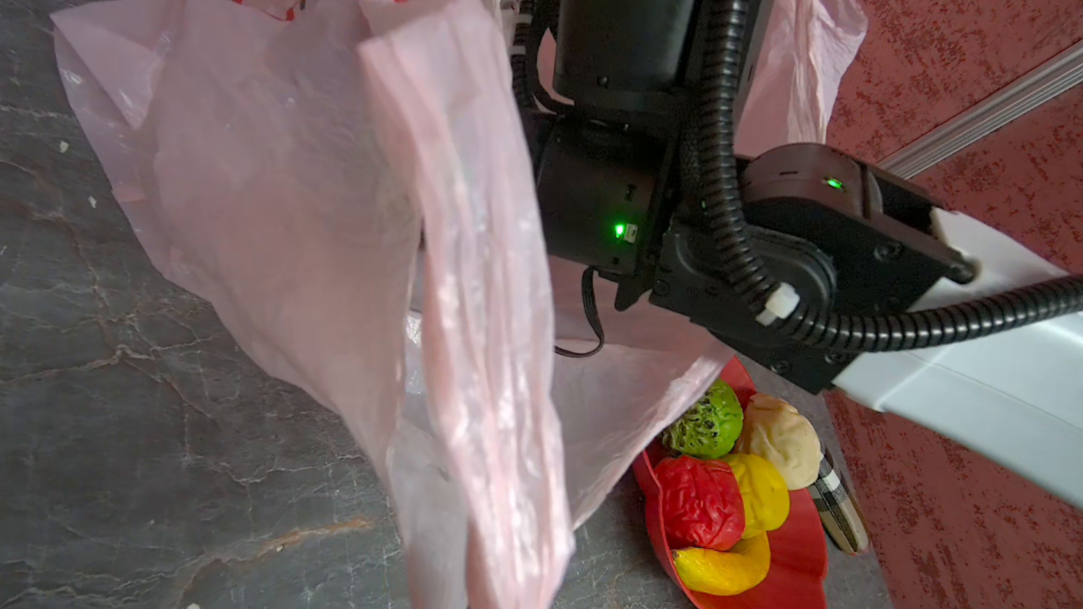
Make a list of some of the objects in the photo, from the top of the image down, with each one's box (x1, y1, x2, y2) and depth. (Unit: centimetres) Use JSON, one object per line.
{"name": "green toy vegetable", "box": [662, 380, 743, 459], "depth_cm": 38.0}
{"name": "beige toy bun", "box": [734, 393, 822, 490], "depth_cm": 41.6}
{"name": "yellow toy pepper", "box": [722, 453, 790, 539], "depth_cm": 37.3}
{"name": "plaid fabric case", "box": [808, 453, 869, 555], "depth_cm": 53.7}
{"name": "red toy vegetable", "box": [656, 456, 745, 550], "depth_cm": 33.8}
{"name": "yellow toy pepper", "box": [673, 531, 770, 596], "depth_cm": 34.4}

